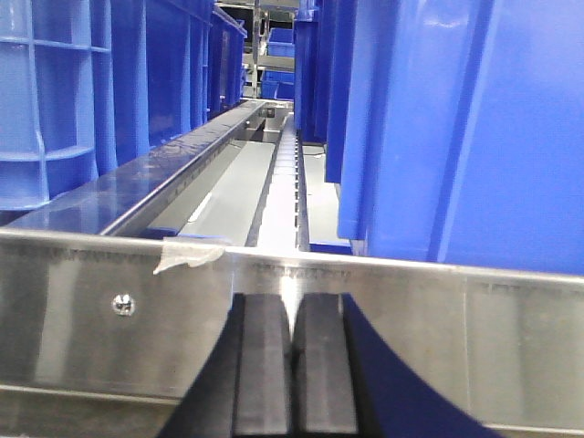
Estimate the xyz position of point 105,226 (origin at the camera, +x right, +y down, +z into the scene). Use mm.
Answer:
(-84, 11, 206)

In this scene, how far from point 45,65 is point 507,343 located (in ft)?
0.826

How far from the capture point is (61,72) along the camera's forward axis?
0.238 metres

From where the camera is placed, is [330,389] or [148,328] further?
[148,328]

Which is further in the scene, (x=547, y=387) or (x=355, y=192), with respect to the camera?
(x=355, y=192)

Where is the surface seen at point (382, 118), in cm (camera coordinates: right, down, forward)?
(4.0, -3.7, 19.6)

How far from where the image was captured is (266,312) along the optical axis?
0.097 meters

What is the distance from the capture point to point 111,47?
0.278m

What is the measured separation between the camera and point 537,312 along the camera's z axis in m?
0.189

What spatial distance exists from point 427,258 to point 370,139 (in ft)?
0.200

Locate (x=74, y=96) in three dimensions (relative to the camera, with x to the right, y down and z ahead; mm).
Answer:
(-117, -58, 247)

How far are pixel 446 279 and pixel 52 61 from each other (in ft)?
0.710

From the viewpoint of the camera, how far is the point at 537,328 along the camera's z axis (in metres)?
0.189

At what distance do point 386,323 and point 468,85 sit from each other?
10.1cm

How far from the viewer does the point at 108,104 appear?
0.923 feet

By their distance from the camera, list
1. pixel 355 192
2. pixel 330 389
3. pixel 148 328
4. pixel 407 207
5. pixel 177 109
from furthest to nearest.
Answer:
1. pixel 177 109
2. pixel 355 192
3. pixel 407 207
4. pixel 148 328
5. pixel 330 389

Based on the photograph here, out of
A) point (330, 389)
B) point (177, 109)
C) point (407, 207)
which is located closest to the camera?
point (330, 389)

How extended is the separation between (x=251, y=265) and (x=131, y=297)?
0.161 feet

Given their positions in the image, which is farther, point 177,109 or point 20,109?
point 177,109

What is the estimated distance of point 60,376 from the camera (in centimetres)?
18.2

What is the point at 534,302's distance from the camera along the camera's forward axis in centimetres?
18.8

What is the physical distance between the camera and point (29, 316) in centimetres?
17.8

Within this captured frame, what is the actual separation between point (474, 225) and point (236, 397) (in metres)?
0.158
